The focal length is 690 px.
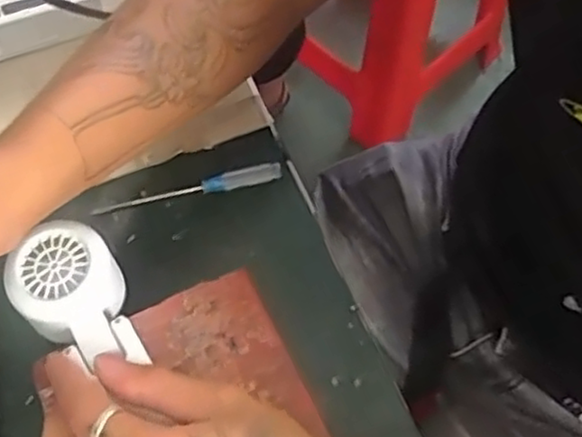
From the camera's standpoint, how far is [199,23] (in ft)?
1.18

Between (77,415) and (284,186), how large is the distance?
0.22 meters

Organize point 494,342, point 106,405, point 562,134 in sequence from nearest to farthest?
point 106,405 → point 562,134 → point 494,342

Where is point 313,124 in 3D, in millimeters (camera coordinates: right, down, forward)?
(38, -176, 1292)

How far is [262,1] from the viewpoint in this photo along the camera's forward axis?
0.39 meters

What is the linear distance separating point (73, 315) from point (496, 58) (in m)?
1.22

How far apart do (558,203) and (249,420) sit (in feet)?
0.83

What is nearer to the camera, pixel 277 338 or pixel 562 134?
pixel 277 338

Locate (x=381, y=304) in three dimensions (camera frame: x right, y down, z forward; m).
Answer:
(0.072, 0.070, 0.585)

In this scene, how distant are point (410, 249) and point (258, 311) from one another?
0.781 ft

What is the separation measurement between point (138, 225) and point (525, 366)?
0.30 meters

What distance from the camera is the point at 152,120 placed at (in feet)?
1.15

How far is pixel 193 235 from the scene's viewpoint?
449 mm

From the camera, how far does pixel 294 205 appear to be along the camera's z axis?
465 mm

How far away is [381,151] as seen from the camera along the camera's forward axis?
2.040 ft

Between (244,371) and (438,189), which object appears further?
(438,189)

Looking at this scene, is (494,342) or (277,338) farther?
(494,342)

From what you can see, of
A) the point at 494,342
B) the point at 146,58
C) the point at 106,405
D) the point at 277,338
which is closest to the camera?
the point at 106,405

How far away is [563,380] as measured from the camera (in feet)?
1.71

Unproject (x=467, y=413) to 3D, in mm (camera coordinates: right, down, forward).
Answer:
(137, 154, 580)

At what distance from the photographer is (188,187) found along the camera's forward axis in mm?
451

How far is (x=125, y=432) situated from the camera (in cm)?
29.0

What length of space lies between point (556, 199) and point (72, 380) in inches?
12.16
